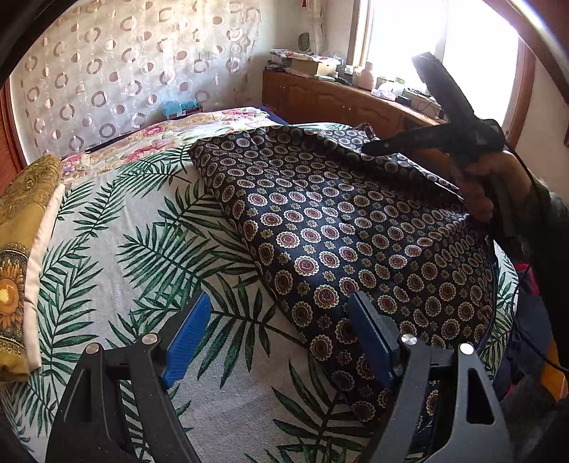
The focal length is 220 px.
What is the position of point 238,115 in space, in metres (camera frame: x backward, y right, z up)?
(-1.178, -0.252, 0.757)

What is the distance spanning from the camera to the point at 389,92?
107.8 cm

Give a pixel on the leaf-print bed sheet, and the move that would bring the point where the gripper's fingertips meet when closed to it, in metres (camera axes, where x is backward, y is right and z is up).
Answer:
(125, 231), offset (-0.040, -0.145, 0.043)

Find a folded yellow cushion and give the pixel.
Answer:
(21, 249)

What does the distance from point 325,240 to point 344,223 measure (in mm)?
32

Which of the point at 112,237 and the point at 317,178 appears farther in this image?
the point at 317,178

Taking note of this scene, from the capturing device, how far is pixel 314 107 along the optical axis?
4.857ft

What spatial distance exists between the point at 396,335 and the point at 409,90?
179.8cm

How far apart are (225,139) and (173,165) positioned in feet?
0.251

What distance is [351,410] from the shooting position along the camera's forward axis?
9.6 centimetres

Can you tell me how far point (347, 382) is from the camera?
0.100m

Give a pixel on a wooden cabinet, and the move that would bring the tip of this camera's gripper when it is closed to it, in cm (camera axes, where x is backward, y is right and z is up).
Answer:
(337, 103), offset (-117.0, 41.2, 99.8)

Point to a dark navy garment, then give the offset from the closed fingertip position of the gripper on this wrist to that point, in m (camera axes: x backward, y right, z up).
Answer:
(337, 231), offset (-0.039, 0.046, 0.042)

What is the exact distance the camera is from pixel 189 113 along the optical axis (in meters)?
1.443

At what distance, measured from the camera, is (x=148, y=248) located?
16.1 centimetres

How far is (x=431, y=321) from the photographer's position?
0.123m

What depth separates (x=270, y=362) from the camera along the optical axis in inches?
4.59

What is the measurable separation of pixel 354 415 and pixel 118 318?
0.552 feet

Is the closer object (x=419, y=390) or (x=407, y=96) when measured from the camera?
(x=419, y=390)

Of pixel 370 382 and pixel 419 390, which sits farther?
pixel 370 382

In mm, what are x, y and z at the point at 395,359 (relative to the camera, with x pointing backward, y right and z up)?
(-65, 43, -45)
